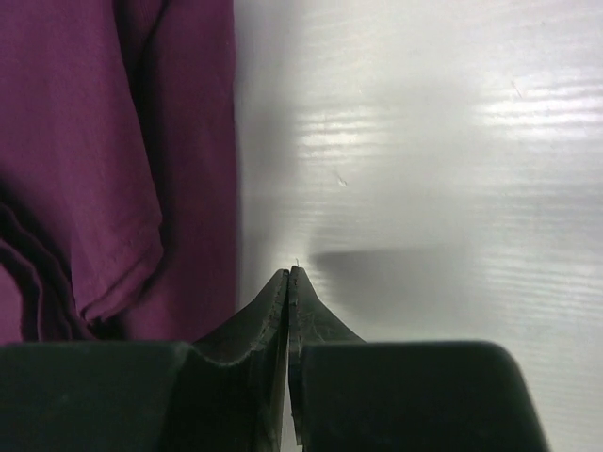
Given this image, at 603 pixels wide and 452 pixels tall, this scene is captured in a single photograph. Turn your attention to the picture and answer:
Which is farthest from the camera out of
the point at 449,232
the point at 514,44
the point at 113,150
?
the point at 449,232

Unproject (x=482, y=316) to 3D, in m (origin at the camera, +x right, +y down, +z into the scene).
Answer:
(0.070, 0.034, 0.145)

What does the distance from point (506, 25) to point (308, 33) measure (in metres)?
0.068

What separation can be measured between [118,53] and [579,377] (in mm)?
189

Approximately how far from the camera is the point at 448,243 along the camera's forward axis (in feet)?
0.468

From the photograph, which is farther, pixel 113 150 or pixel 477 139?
pixel 477 139

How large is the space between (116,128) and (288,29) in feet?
0.263

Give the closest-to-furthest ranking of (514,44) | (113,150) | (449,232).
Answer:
(113,150), (514,44), (449,232)

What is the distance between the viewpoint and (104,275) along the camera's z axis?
112 millimetres

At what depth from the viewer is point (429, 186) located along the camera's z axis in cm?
14.0

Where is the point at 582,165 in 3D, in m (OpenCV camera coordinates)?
(0.093, -0.021, 0.123)

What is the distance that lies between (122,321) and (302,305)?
0.265ft

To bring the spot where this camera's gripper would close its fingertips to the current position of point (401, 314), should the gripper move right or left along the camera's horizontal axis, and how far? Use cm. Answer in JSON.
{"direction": "right", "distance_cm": 4.6}

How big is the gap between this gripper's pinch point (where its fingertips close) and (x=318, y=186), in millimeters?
39

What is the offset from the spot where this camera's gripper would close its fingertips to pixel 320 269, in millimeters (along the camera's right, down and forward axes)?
(13, -1, 14)

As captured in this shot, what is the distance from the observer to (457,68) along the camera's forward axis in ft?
0.420

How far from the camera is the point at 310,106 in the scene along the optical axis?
0.488 feet

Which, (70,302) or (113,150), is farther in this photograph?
(70,302)

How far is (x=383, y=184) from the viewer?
0.146 meters

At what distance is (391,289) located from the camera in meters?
0.155

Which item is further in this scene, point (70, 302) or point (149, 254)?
point (70, 302)

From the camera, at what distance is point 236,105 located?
0.519 ft

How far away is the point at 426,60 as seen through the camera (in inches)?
5.13

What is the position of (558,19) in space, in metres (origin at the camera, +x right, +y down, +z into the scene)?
(0.079, -0.065, 0.115)

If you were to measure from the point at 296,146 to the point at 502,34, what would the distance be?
8.2 centimetres

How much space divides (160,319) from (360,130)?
4.11 inches

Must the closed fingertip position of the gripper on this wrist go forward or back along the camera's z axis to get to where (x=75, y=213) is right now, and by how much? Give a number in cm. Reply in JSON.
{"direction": "back", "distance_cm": 4.2}
